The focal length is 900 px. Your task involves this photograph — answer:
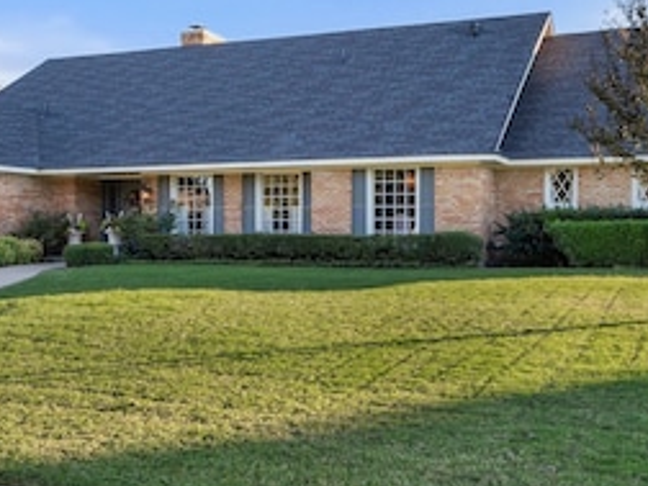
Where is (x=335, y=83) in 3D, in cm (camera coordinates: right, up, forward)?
(33, 441, 2459)

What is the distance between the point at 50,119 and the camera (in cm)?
2738

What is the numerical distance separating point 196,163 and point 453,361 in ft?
51.5

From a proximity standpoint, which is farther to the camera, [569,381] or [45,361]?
[45,361]

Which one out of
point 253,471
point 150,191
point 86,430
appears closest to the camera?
point 253,471

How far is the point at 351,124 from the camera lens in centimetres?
2257

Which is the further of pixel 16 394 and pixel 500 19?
pixel 500 19

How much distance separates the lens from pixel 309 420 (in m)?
6.64

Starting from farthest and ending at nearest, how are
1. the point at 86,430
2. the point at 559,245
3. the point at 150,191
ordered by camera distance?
1. the point at 150,191
2. the point at 559,245
3. the point at 86,430

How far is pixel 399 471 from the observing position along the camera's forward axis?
17.8 feet

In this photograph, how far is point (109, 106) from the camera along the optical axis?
2714 cm

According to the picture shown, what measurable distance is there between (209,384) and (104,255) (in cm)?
1412

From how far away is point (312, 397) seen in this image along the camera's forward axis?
7.34 meters

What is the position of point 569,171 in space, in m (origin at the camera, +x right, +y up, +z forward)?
(5.82, 1.71, 20.96)

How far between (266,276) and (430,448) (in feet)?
38.3

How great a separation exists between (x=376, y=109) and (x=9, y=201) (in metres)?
10.1

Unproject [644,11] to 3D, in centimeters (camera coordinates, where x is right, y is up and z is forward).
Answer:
(393, 283, 1055)

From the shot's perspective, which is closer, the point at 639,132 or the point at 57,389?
the point at 57,389

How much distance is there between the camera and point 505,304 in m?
12.4

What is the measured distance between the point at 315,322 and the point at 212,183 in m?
13.1

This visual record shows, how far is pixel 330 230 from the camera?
22.2 m

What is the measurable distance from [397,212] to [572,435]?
1580 cm

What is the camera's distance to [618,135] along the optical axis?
10964 mm
